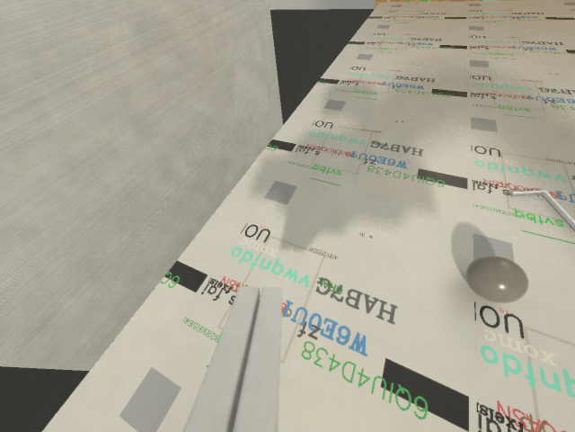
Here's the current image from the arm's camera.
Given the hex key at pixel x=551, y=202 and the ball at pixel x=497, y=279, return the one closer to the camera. the ball
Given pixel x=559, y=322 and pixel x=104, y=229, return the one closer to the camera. pixel x=559, y=322
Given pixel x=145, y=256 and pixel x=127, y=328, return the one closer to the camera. pixel x=127, y=328
